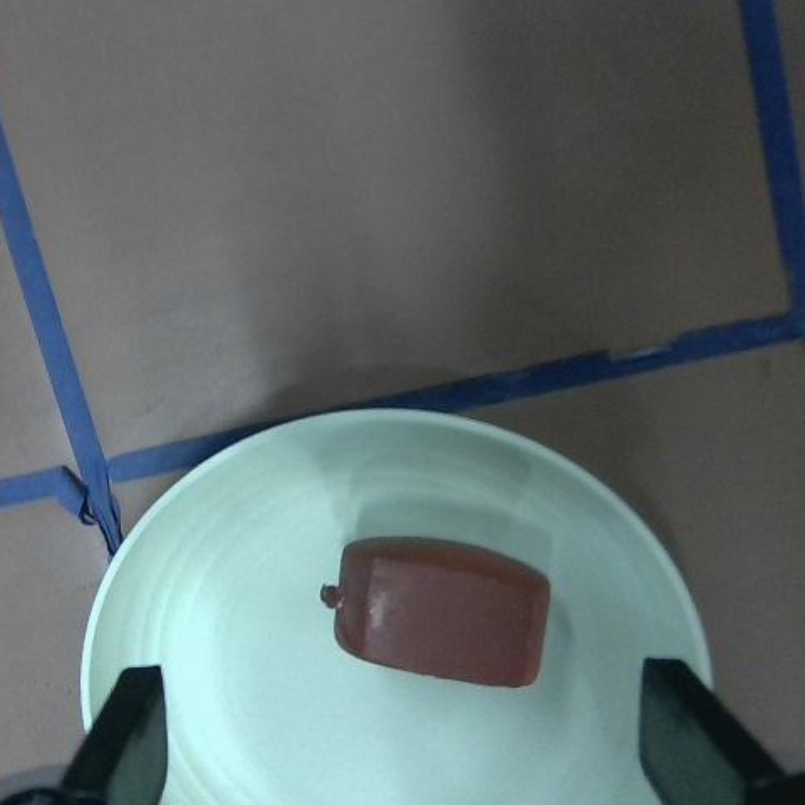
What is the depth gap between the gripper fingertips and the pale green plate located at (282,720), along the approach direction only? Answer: 4.0 inches
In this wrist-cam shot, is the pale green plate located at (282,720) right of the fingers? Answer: no
